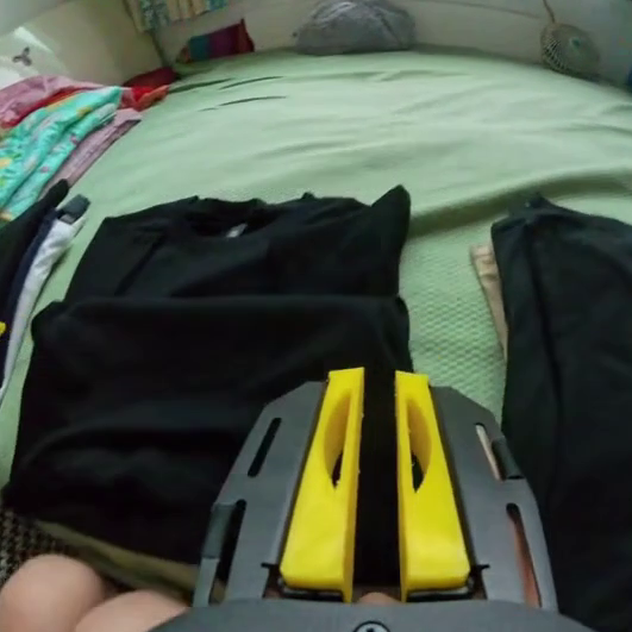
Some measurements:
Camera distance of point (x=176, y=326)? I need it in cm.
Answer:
About 31.7 centimeters
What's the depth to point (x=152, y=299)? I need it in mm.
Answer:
About 343 millimeters
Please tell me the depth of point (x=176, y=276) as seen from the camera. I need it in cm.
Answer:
About 36.2 centimeters
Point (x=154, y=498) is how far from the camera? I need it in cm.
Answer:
About 22.7 centimeters
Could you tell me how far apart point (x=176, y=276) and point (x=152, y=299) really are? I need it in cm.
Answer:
About 3.6 centimeters
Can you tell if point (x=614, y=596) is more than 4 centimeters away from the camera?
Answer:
Yes
